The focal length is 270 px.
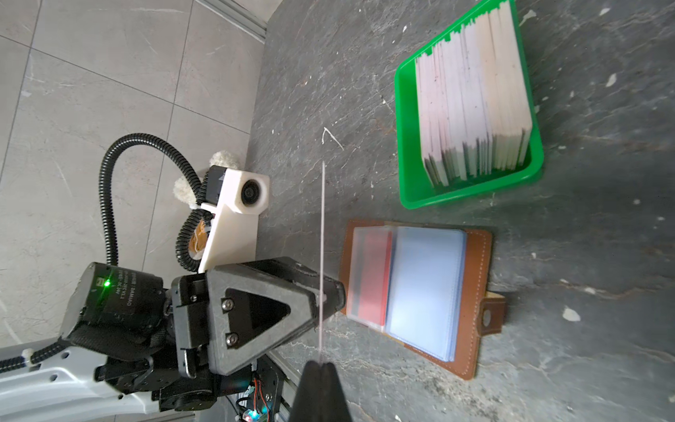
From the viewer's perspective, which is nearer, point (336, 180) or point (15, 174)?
point (336, 180)

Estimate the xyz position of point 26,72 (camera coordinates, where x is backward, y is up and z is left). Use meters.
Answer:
(-0.496, 0.257, 0.612)

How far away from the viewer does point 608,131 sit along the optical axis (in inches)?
6.77

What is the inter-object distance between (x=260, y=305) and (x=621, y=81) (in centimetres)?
26.3

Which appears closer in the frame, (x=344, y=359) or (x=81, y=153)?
(x=344, y=359)

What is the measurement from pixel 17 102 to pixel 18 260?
0.29m

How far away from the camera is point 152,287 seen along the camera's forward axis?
0.22 m

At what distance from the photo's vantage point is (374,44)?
14.10 inches

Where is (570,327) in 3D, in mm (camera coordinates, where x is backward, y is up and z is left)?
(-166, -65, -138)

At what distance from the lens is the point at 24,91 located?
49.3cm

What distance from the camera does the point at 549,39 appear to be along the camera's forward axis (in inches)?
8.10

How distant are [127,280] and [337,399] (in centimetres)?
22.4

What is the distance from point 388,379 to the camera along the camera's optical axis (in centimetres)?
25.0

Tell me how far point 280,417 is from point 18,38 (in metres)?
0.81

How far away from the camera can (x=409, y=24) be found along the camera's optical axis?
1.036 ft

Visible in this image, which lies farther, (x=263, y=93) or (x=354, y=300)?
(x=263, y=93)

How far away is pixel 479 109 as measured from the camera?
0.18 m

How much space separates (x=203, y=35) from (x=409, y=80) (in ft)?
2.29

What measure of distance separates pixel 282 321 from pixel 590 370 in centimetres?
17.7

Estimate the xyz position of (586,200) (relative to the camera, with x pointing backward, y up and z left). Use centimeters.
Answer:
(-17.2, 0.6, -15.0)

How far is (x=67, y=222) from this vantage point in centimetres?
52.4

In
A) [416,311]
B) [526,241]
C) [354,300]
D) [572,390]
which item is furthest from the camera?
[354,300]

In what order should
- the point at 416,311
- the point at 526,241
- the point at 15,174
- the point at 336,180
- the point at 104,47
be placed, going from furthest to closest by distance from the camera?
the point at 104,47 → the point at 15,174 → the point at 336,180 → the point at 416,311 → the point at 526,241
